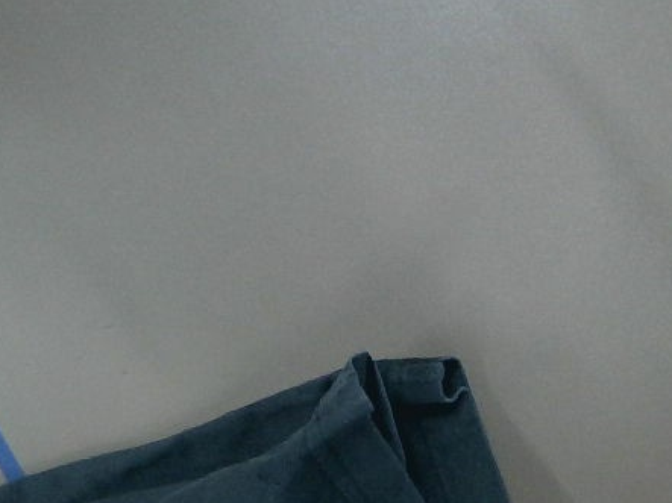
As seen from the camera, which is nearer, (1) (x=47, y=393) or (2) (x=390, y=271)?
(2) (x=390, y=271)

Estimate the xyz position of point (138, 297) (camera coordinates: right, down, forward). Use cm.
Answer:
(-8.4, 2.0, 29.7)

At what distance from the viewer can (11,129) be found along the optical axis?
0.309 m

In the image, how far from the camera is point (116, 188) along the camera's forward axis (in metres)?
0.298

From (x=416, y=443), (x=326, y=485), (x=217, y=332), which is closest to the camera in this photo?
(x=326, y=485)

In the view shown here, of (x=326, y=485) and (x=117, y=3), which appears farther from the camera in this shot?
(x=117, y=3)

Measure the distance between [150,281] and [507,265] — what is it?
146mm

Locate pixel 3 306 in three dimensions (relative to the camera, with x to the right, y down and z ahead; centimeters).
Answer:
(-14.9, 2.5, 31.2)

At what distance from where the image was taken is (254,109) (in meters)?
0.283

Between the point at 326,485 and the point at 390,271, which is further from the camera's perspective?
the point at 390,271

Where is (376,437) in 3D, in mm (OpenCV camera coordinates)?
(14, 65, 245)

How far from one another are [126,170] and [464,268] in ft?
0.481

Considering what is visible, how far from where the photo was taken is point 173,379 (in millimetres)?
294

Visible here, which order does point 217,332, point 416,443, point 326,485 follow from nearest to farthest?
point 326,485
point 416,443
point 217,332

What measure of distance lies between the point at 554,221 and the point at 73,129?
0.663 ft

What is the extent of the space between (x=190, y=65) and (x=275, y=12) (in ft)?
0.135

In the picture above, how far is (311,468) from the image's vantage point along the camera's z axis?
9.47 inches

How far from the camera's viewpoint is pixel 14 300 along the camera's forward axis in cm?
31.1

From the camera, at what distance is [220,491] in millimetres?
240

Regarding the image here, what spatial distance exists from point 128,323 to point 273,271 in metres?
0.069

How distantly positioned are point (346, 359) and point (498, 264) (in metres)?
0.069

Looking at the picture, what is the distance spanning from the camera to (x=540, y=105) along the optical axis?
0.257 m

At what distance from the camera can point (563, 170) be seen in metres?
0.256
